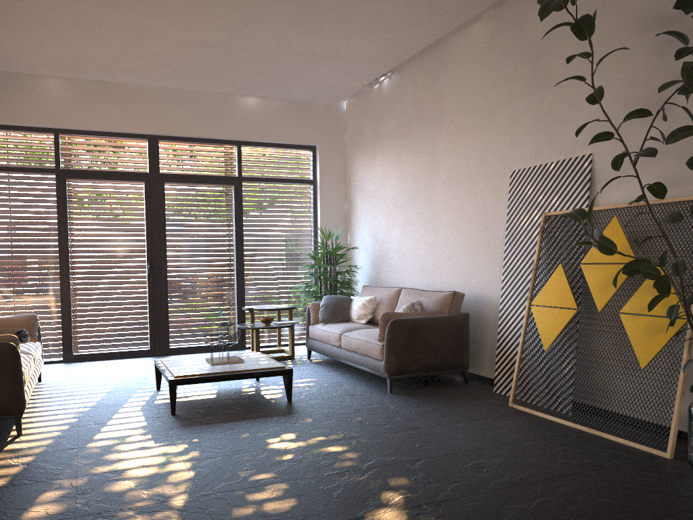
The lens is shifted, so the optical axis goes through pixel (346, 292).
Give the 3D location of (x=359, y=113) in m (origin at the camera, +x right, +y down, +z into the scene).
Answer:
(0.18, -2.51, 8.39)

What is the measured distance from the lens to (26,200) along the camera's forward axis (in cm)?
735

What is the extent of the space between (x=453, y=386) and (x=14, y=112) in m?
5.98

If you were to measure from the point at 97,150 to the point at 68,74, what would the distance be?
103cm

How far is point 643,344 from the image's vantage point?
392cm

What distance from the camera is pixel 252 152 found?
845cm

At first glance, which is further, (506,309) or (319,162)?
(319,162)

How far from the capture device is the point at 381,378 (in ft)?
20.3

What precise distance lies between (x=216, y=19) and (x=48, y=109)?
3.05m

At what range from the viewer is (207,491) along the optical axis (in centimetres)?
320

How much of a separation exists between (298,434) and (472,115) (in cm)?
365

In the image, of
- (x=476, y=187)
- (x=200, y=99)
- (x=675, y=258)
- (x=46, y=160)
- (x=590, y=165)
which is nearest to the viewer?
(x=675, y=258)

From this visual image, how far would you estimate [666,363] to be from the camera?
13.4 feet

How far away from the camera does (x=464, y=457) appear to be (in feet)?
12.1

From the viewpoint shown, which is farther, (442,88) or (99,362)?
(99,362)

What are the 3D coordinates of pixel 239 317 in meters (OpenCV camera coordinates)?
(-1.50, 0.34, 8.40)

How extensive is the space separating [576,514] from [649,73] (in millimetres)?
3033

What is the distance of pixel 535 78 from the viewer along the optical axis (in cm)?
515

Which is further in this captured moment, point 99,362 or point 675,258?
point 99,362

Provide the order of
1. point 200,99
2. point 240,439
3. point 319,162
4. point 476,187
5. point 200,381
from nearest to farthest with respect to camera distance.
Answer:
point 240,439, point 200,381, point 476,187, point 200,99, point 319,162

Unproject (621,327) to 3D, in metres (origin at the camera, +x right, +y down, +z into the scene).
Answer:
(1.88, 0.24, 4.10)

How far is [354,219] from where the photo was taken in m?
8.68

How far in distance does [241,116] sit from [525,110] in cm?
427
